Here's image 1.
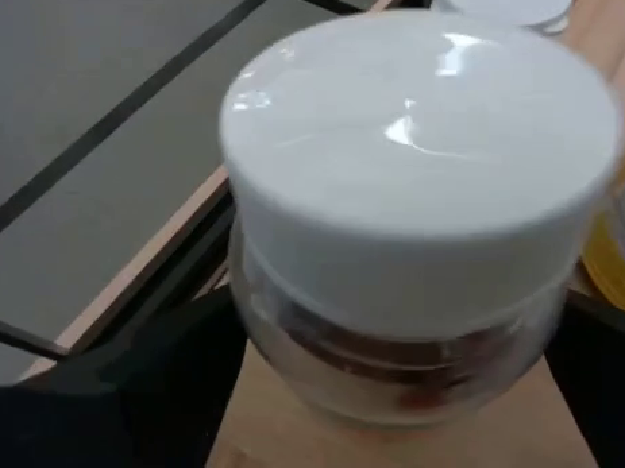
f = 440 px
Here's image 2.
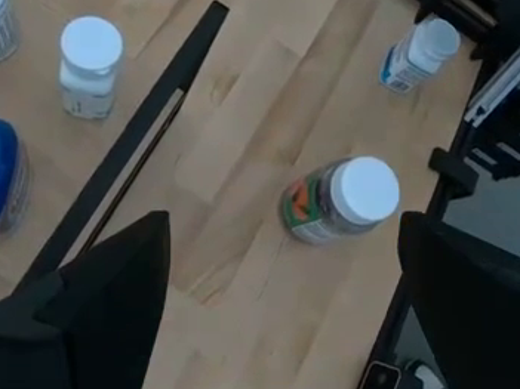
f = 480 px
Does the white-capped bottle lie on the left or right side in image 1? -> right
